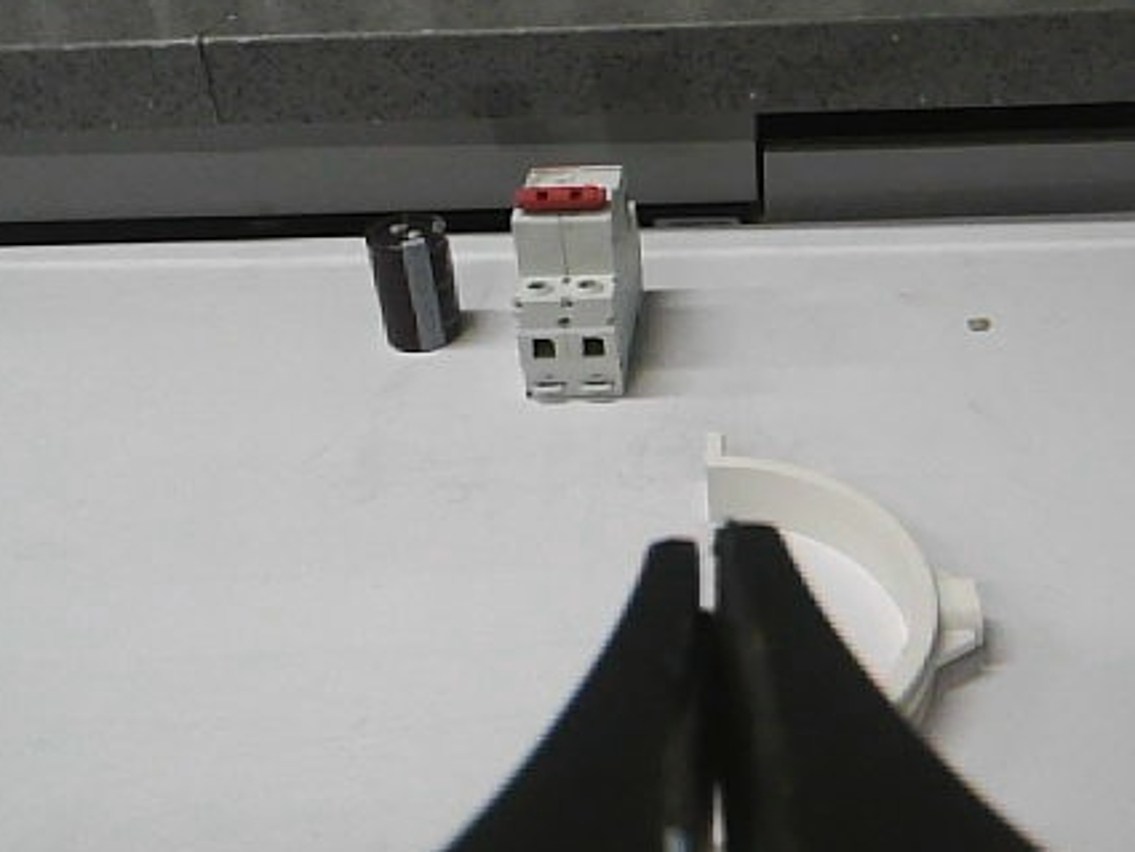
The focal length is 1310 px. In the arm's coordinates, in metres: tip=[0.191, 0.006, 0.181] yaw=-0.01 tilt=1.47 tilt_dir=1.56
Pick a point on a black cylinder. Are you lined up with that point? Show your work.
Black cylinder: at (407, 241)
Going straight down, the gripper lands: below the image
Error right in the image ~ -0.121 m
Error up in the image ~ 0.353 m
Image right, in the arm's axes = (cos(yaw), sin(yaw)) = (cos(-0.01), sin(-0.01)) = (1.000, -0.010)
Image up, in the arm's axes = (-sin(yaw), cos(yaw)) = (0.010, 1.000)
Move = error right * image right + error up * image up = -0.121 * (1.000, -0.010) + 0.353 * (0.010, 1.000) = (-0.117, 0.354) m
Goal = tip + move = (0.191, 0.006) + (-0.117, 0.354) = (0.074, 0.360) m
Distance to move = sqrt((-0.117)**2 + 0.354**2) = 0.373 m
Lined up (within 0.02 m)? 0.373 >= 0.02, so no
